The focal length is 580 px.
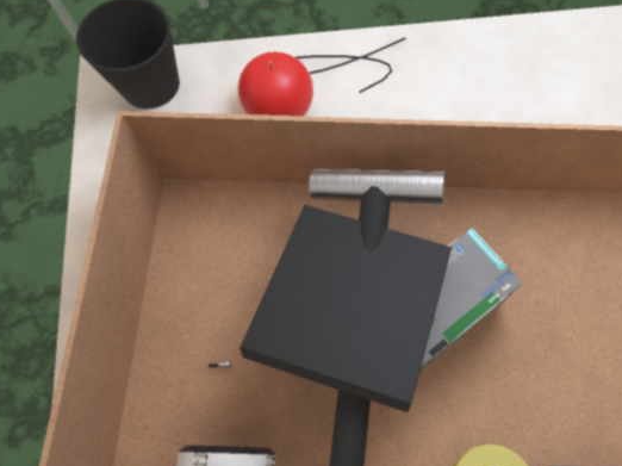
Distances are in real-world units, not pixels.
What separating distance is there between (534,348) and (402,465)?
0.155 metres

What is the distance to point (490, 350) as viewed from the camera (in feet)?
1.671

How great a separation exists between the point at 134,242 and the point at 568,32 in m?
0.519

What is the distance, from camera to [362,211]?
46.2cm

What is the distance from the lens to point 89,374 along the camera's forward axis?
445 mm

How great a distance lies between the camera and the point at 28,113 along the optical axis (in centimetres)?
170.0

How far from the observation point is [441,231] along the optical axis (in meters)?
0.552

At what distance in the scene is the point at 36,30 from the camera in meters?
1.808

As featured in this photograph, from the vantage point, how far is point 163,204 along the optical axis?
0.579m

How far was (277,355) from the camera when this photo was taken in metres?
0.404

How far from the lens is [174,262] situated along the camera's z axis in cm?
55.7

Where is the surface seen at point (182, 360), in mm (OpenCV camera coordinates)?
(-112, 112, 524)

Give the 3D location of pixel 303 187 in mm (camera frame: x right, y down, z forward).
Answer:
(-7, -45, 577)

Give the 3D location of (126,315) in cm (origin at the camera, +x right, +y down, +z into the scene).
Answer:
(-15.7, 7.0, 51.0)
